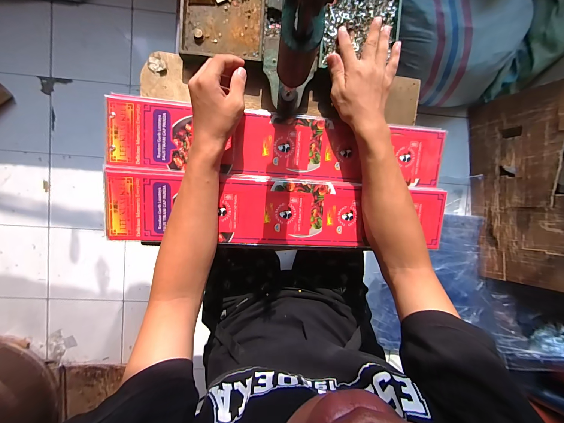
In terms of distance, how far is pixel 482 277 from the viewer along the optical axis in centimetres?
124.0

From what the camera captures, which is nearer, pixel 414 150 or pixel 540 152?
pixel 414 150

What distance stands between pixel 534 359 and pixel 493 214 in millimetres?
727

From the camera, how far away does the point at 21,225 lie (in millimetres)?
1127

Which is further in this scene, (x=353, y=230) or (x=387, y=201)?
(x=353, y=230)

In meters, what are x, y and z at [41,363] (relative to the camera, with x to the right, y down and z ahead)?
(-1.114, 0.704, 1.146)

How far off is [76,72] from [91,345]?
127.3 cm

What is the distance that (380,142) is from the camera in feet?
1.238

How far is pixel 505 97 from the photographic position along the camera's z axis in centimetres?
108.0

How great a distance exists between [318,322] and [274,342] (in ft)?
0.297

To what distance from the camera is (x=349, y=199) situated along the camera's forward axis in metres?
0.435

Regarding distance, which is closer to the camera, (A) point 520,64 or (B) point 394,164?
(B) point 394,164

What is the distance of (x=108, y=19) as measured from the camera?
109.7 cm

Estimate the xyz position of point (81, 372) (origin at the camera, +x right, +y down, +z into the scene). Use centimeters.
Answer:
(-96.4, 77.2, 118.5)

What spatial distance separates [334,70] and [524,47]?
4.069 ft

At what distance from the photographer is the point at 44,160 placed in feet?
3.648

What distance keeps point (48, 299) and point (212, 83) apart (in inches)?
55.44

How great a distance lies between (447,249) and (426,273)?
1.032 metres

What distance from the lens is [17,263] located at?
1.136 metres

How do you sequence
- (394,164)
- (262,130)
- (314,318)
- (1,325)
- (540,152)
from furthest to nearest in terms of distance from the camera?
(1,325), (540,152), (314,318), (262,130), (394,164)

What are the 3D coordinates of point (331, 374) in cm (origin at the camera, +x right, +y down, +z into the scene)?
(6.5, 21.3, 32.4)

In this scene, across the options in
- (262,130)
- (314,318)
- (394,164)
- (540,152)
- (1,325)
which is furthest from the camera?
(1,325)

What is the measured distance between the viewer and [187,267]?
348 mm
